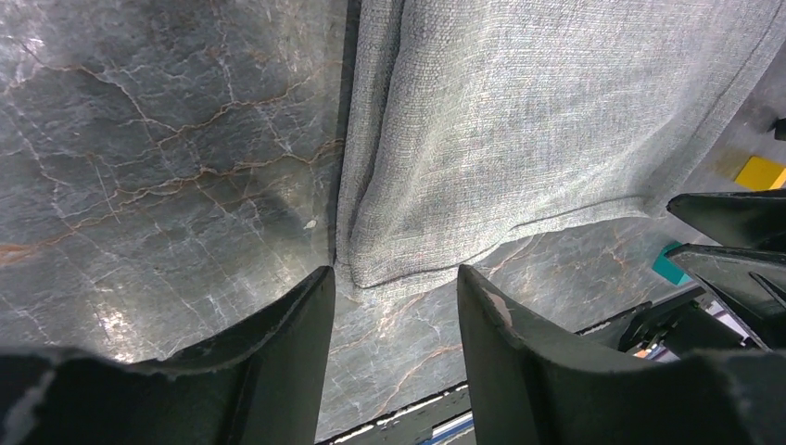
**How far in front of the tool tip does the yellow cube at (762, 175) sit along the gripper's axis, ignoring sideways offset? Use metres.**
approx. 0.165 metres

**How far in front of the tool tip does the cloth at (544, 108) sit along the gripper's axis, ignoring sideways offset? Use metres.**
approx. 0.067 metres

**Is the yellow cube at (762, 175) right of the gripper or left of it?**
right

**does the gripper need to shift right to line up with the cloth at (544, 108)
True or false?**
true

